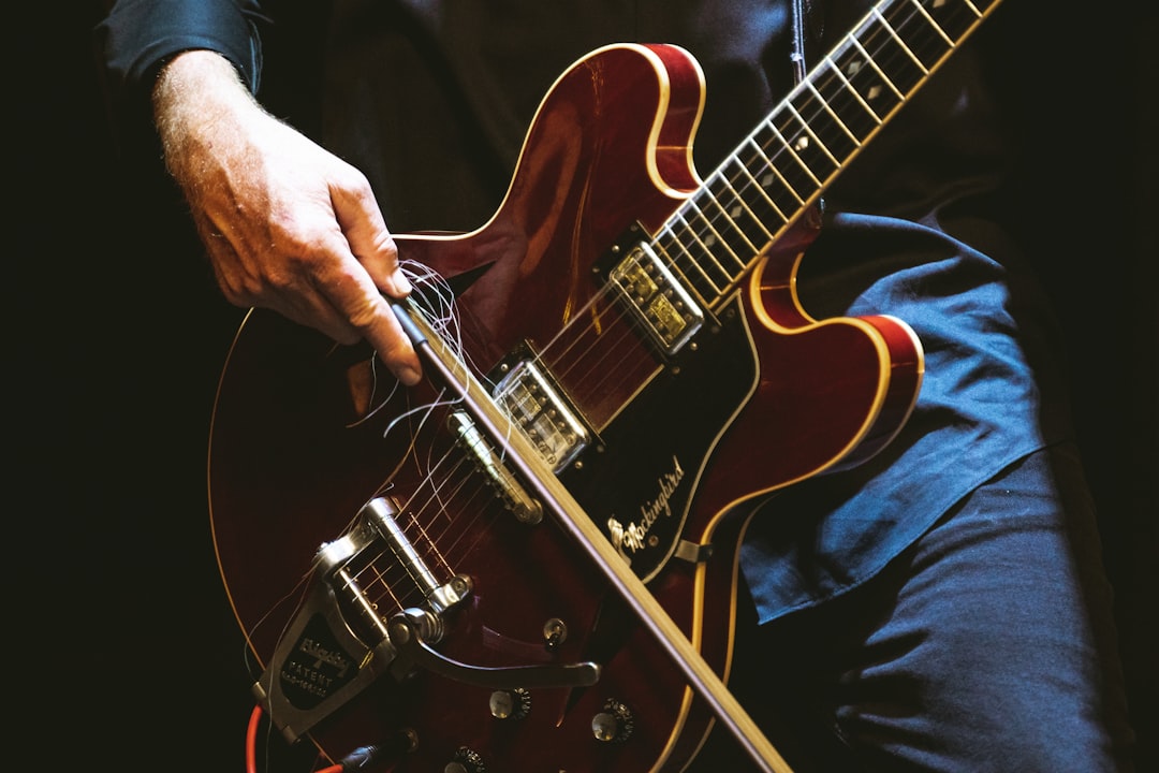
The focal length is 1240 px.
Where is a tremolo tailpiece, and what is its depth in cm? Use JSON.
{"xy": [372, 635], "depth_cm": 79.7}
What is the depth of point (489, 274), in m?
0.843
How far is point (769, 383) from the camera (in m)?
0.767
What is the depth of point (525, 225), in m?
0.844
